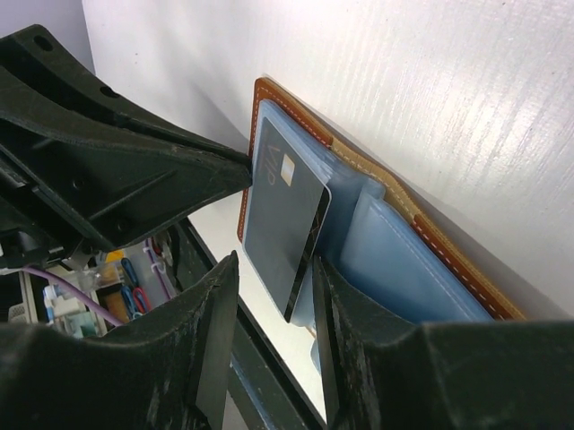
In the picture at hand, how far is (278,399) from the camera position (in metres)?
0.26

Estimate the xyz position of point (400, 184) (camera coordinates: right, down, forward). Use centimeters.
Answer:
(3.5, -1.0, 11.1)

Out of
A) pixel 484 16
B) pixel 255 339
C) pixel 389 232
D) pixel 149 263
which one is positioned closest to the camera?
pixel 484 16

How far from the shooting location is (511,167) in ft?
0.27

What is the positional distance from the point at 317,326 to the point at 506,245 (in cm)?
6.6

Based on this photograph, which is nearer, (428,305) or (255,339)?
(428,305)

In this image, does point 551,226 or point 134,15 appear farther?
point 134,15

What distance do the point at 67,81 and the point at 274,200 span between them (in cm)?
11.0

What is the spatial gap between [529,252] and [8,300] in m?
2.96

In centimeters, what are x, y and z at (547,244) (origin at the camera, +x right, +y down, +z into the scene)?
(6.0, 0.6, 8.2)

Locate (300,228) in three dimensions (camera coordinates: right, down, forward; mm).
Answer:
(5, 5, 142)

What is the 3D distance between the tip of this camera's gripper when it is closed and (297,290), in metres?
0.02

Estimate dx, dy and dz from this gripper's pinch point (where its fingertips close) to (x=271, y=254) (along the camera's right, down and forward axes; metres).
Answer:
(-0.003, -0.001, 0.026)

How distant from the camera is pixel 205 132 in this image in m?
0.23

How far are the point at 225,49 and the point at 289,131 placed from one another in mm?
79

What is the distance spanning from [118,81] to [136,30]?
127 mm

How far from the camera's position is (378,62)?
10.7 centimetres

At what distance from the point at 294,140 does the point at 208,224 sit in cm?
16.5

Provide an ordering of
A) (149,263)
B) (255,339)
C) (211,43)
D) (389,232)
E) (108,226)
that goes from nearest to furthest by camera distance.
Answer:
(389,232), (108,226), (211,43), (255,339), (149,263)

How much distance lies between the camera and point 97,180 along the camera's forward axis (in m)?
0.16

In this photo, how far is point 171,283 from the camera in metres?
0.45

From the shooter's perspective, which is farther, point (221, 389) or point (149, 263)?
point (149, 263)

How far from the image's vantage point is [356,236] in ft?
0.38

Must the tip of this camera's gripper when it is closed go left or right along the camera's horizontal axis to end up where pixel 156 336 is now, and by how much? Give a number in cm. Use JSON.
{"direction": "left", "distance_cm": 2.0}

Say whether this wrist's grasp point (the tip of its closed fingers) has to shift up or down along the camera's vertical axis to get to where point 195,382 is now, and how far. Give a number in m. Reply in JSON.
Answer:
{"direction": "down", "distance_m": 0.019}

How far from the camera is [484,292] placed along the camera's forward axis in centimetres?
9.0

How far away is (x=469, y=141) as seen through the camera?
0.09m
